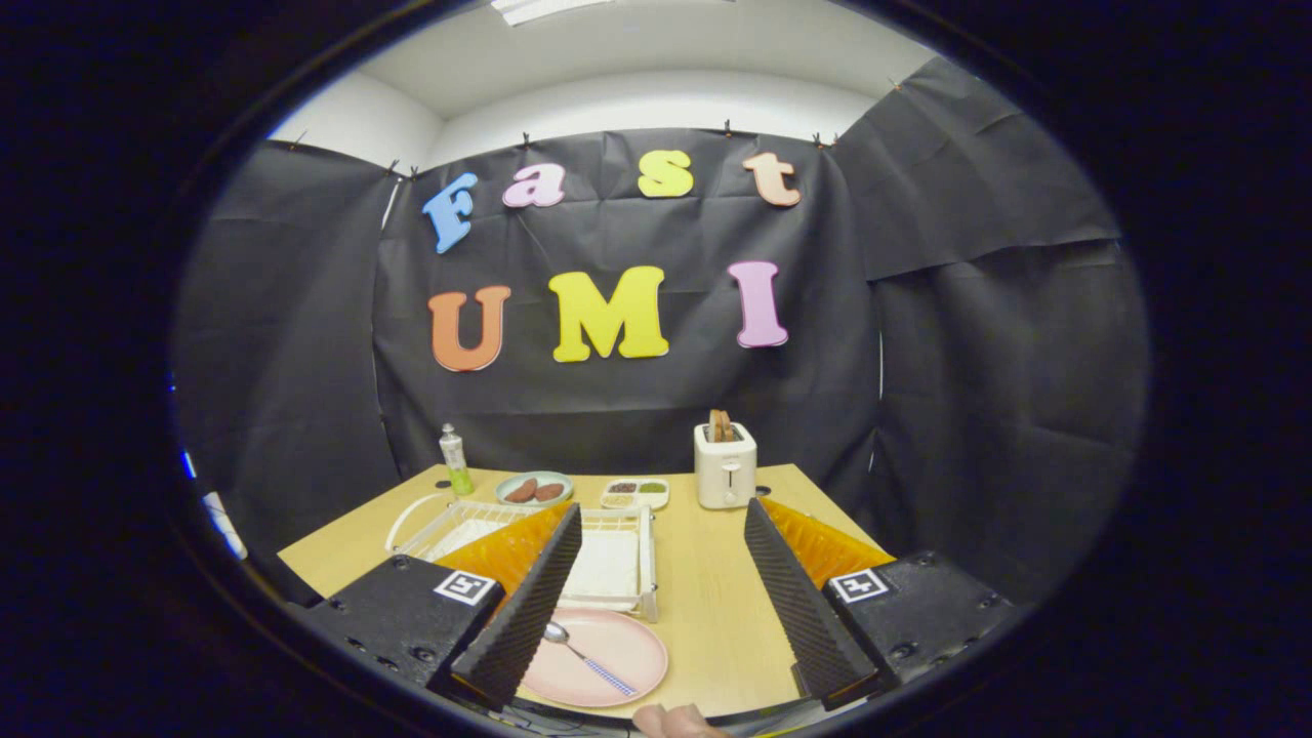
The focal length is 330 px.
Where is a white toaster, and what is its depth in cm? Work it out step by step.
Position in the image: (722, 459)
Edge pixels: (695, 466), (756, 464)
Span in the image = sqrt((756 - 695)**2 + (466 - 464)**2) = 61 px
True span ~ 12.4 cm
Distance = focal length * true span / span in the image = 330 * 12.4 / 61 = 67.1 cm
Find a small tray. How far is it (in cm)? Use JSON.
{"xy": [617, 500], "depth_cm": 69.5}
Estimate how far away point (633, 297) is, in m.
0.970
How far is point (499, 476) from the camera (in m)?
0.863
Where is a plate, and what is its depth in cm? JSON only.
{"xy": [548, 478], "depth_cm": 82.8}
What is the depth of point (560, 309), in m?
0.957
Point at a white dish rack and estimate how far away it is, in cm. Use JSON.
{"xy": [612, 575], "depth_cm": 41.1}
